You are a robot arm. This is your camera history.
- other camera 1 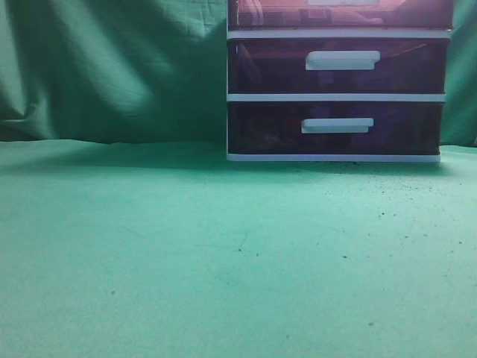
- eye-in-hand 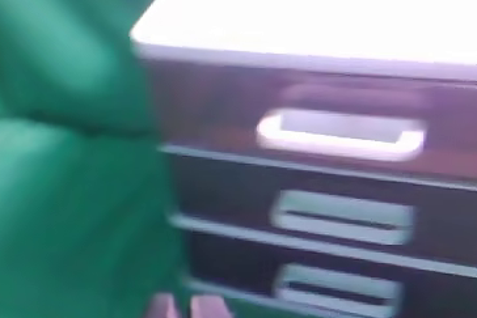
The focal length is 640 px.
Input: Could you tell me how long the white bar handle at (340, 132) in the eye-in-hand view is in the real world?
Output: Tip to tip, the white bar handle at (340, 132) in the eye-in-hand view measures about 4.5 inches.
